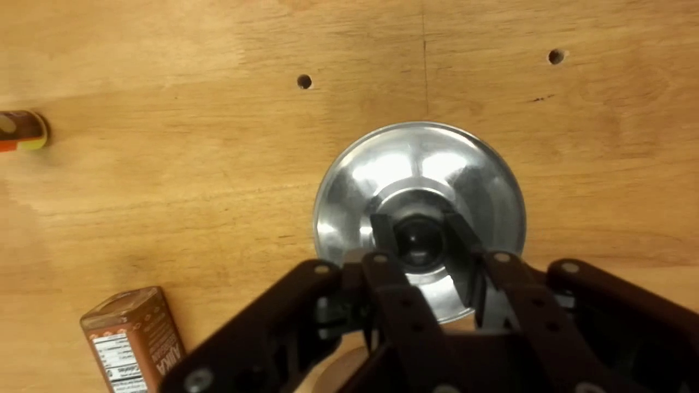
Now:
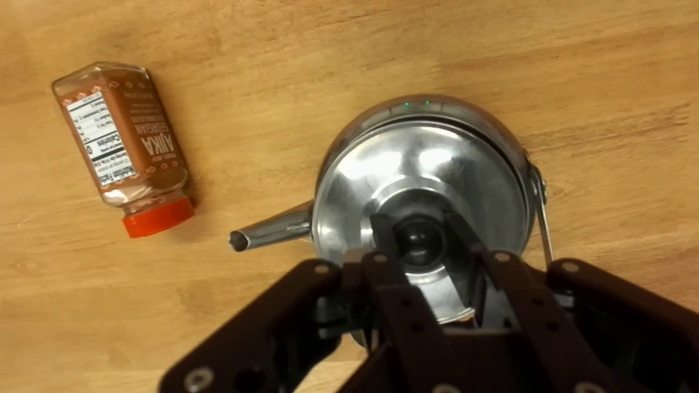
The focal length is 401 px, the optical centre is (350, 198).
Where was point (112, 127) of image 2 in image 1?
[133, 360]
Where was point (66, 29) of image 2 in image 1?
[89, 246]
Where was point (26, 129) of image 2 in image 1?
[40, 316]
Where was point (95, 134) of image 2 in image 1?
[116, 363]
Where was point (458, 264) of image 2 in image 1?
on the gripper
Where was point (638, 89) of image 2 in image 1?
hidden
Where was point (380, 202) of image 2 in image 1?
moved
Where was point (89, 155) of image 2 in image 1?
[109, 377]
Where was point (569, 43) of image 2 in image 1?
hidden
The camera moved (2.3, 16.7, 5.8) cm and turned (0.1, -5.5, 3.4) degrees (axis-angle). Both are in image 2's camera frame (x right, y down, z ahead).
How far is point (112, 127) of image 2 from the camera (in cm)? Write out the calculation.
Same point in image 1: (133, 360)
Lens distortion: small
With the camera's turn undone = (133, 360) rotated by (-0.1, 5.5, -3.4) degrees = (190, 365)
Disparity in y = 365 - 127 = 238 px
Pixels from centre = 365 - 198 = 167 px
Depth = (focal length × move down - pixels from centre × move ahead) / disparity = (401 × 16.7 - 167 × 5.8) / 238 = (6696.7 - 968.6) / 238 = 5728.1 / 238 = 24.1 cm
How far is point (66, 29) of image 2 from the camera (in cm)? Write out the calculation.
Same point in image 1: (89, 246)
Lens distortion: small
With the camera's turn undone = (89, 246) rotated by (-0.1, 5.5, -3.4) degrees = (144, 258)
Disparity in y = 258 - 29 = 229 px
Pixels from centre = 258 - 198 = 60 px
Depth = (focal length × move down - pixels from centre × move ahead) / disparity = (401 × 16.7 - 60 × 5.8) / 229 = (6696.7 - 348) / 229 = 6348.7 / 229 = 27.7 cm
